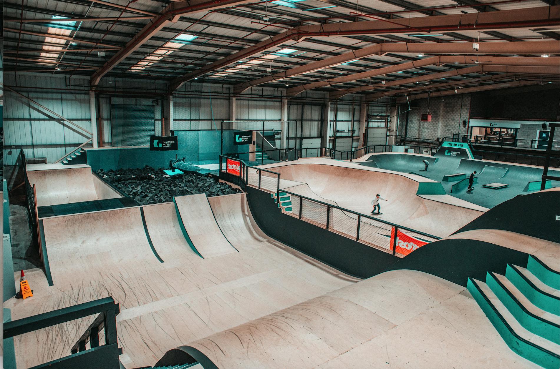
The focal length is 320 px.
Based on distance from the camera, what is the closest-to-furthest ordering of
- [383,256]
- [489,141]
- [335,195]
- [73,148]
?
[383,256] < [335,195] < [73,148] < [489,141]

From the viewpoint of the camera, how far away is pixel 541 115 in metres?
24.8

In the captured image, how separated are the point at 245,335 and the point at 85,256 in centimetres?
619

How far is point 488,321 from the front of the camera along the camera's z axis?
392cm

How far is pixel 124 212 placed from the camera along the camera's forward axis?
921 cm

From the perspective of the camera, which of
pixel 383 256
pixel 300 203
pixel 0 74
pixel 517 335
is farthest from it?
pixel 300 203

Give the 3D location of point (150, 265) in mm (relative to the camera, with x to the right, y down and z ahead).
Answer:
(-3247, 2035, 8141)

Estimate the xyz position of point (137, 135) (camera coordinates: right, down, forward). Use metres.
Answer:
(-8.19, -2.82, 18.67)

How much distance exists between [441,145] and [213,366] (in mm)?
21503

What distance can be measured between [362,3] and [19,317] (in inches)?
416

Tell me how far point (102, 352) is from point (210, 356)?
1.54 metres

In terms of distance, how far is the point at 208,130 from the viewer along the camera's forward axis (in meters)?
20.8

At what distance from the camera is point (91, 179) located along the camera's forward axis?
45.4 feet

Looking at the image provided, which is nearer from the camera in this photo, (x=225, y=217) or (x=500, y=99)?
(x=225, y=217)

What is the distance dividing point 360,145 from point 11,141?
89.9 feet

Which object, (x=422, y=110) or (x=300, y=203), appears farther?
(x=422, y=110)

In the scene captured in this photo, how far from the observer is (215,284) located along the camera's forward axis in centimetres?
738

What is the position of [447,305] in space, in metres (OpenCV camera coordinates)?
(2.19, 1.58, 4.23)

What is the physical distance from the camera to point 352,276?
793cm

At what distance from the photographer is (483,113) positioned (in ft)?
93.6

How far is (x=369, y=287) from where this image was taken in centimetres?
489

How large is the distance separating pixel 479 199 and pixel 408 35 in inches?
273

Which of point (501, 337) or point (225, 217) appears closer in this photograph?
point (501, 337)
